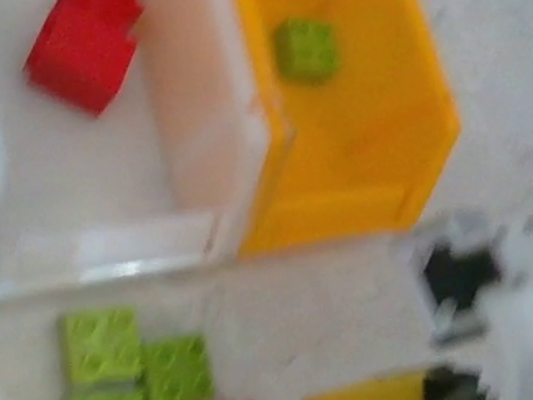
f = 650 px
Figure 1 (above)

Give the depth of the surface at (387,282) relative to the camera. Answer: 39.6 centimetres from the camera.
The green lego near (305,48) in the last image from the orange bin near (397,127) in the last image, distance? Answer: Close to 7.0 centimetres.
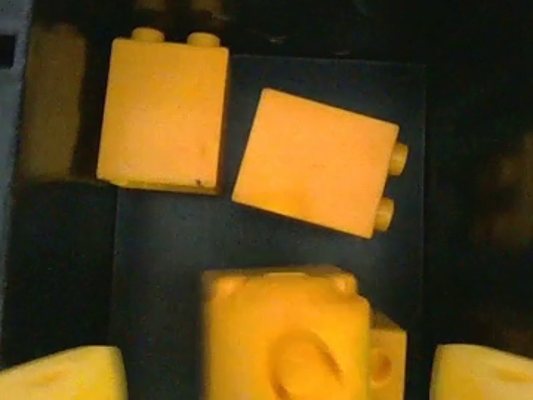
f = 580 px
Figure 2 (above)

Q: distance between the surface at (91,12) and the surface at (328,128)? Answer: Roughly 6.7 centimetres in a straight line.
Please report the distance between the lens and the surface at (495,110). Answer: 13.1 centimetres from the camera.
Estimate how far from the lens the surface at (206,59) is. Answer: 15.6 centimetres, roughly.
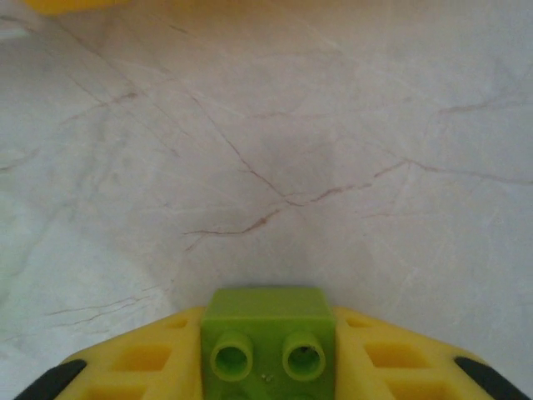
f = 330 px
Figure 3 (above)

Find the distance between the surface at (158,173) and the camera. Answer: It's about 9.8 centimetres away.
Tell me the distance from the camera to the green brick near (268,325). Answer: Looks like 7.6 centimetres.
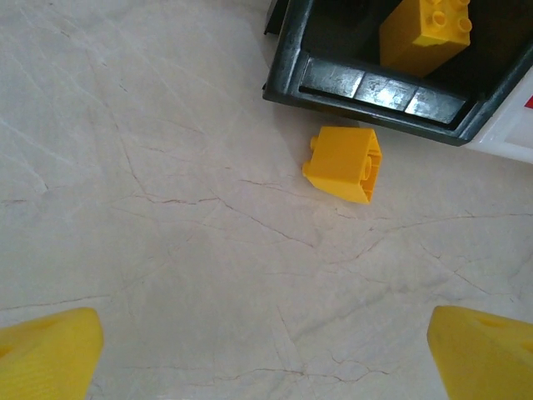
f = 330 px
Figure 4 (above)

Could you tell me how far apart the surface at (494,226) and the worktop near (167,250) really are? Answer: roughly 21.0 centimetres
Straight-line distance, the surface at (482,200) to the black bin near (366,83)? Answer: The distance is about 12.5 centimetres.
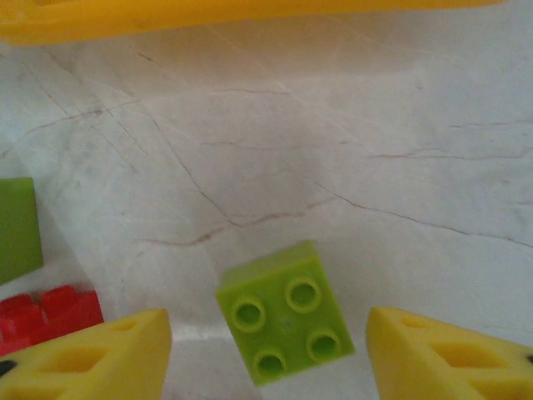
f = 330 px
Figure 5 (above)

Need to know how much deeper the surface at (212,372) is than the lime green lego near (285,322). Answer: 2.8 centimetres, approximately.
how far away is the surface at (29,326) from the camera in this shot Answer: I'd estimate 8.9 centimetres.
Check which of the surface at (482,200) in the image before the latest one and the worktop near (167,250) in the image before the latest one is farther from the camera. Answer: Farther: the surface at (482,200) in the image before the latest one
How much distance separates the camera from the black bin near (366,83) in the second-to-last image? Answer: 16.0 centimetres or so.
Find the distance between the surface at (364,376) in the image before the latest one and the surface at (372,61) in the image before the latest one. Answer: Straight line: 18.9 centimetres.
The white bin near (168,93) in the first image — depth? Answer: 32.4 centimetres from the camera.
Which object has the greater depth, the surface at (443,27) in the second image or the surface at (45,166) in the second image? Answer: The surface at (443,27) in the second image is deeper.
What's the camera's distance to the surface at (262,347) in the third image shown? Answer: Close to 7.7 centimetres.
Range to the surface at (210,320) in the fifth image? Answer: Around 11.4 centimetres.
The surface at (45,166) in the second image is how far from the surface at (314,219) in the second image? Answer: Just about 6.8 centimetres.
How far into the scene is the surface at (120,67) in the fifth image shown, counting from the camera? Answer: Looks like 10.4 centimetres.
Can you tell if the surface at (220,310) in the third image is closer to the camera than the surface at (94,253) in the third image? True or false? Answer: true
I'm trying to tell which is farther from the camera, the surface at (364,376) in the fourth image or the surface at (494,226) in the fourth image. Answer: Looks like the surface at (494,226) in the fourth image.
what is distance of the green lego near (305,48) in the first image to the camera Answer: Close to 38.2 centimetres.
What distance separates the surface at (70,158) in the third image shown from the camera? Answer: Close to 10.0 centimetres.
